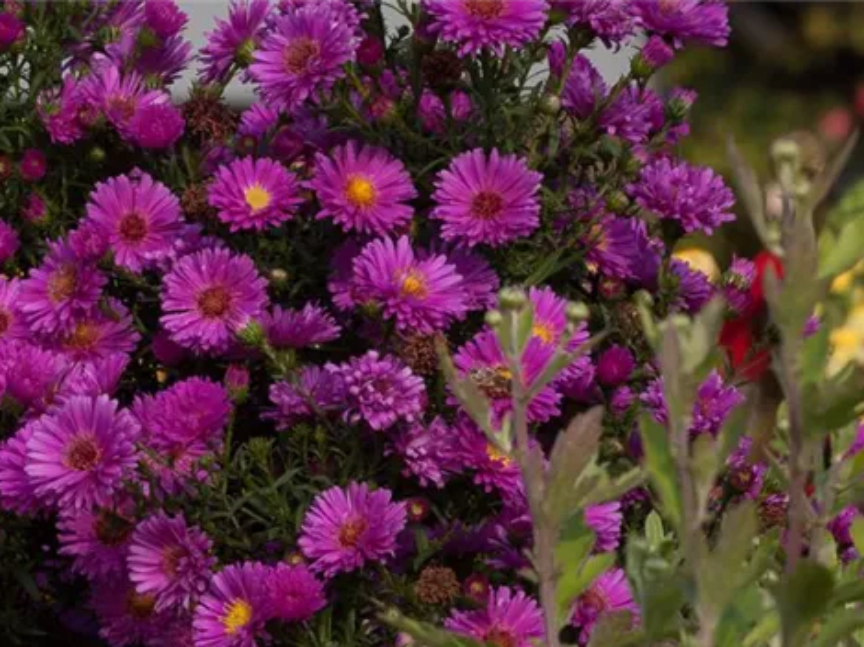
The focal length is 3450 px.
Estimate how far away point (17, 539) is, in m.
1.204
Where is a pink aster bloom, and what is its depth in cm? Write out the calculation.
Pixel: (212, 298)
Edge pixels: (173, 339), (249, 260)
Apparent size = √((249 − 173)² + (339 − 260)²) = 110 px
Real size ≈ 3.8 cm
Distance = focal length × real size / apparent size = 3450 × 3.8 / 110 = 119.2 cm
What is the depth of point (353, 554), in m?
1.138
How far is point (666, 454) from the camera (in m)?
0.858
